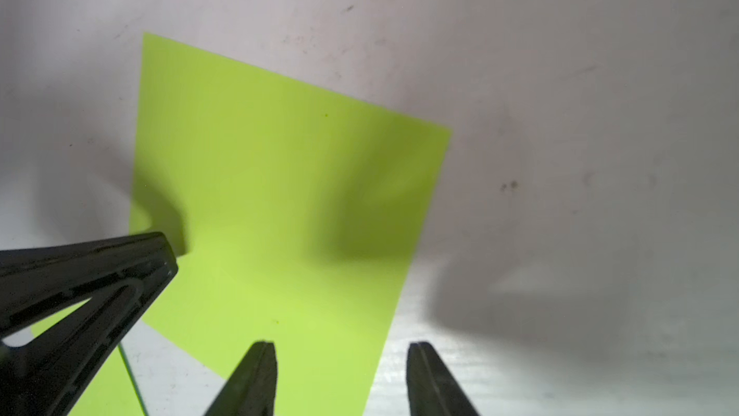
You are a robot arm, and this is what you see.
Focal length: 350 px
- My fingers need to get to the paper at (297,174). Left or right, up or down, forward or back, by how much each? Measure in centimetres. Return JSON. Use signs: + is right and up and forward.
- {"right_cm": -1.5, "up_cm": 3.2, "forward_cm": 3.9}
